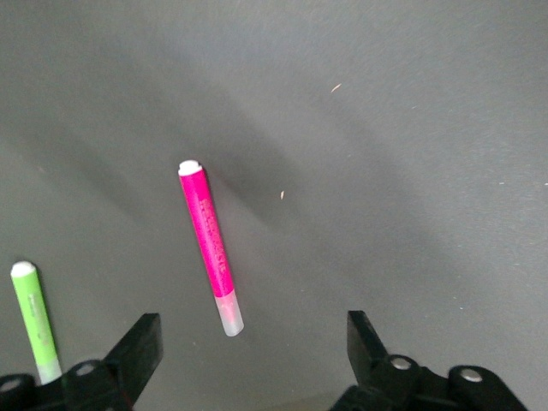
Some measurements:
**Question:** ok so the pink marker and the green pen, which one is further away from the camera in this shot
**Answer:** Probably the green pen.

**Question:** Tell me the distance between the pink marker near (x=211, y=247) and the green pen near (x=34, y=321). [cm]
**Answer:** Straight line: 17.5 centimeters.

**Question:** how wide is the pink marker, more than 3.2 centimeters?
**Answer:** No

